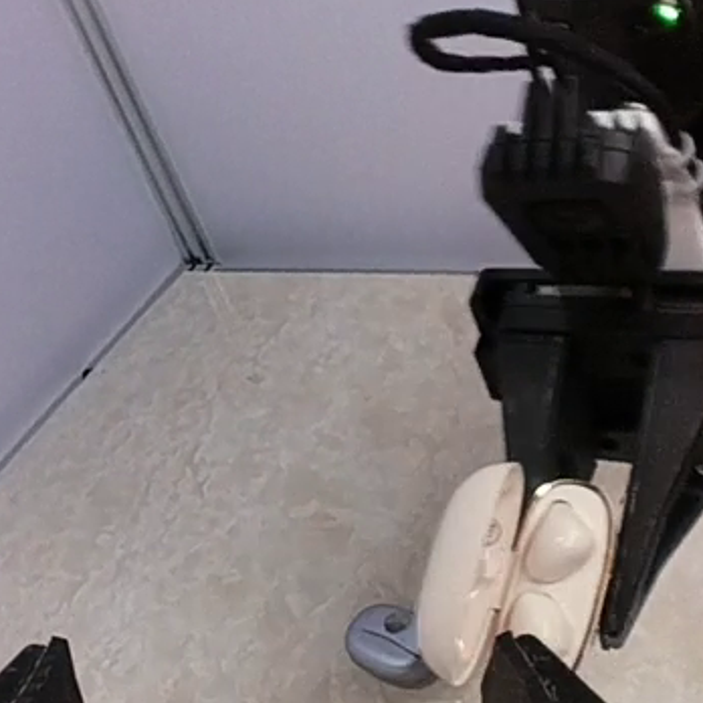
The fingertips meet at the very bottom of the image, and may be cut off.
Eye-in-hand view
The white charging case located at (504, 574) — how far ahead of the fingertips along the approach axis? Around 51mm forward.
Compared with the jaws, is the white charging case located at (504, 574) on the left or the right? My answer: right.
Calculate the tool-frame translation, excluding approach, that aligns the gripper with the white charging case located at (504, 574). You'd move 54mm right and 34mm down.
